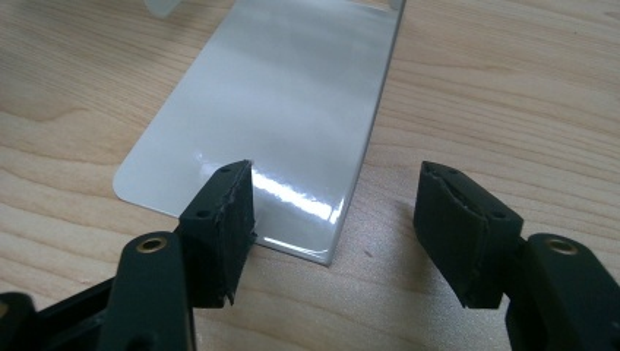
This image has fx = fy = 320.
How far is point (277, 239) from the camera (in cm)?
10.6
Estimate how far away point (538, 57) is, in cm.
14.7
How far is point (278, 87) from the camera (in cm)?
13.9
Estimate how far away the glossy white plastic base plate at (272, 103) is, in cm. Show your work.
True size: about 8.6 cm
Opposite edges: (182, 81), (368, 139)
Size in pixels = sqrt((368 - 182)^2 + (139 - 81)^2) = 195 px
Distance from the camera = focal length * true size / size in pixels = 320 * 8.6 / 195 = 14.1 cm
